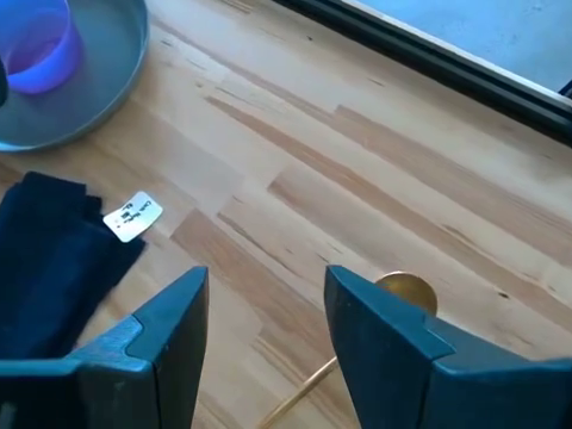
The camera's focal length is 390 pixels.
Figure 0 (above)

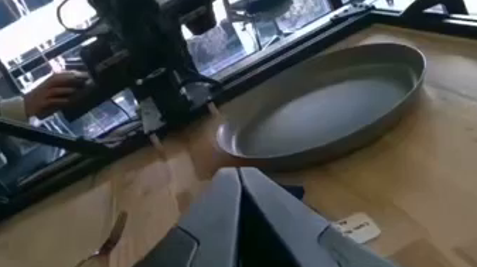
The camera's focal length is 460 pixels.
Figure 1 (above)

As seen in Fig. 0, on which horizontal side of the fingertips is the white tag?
left

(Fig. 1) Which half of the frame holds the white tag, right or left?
right

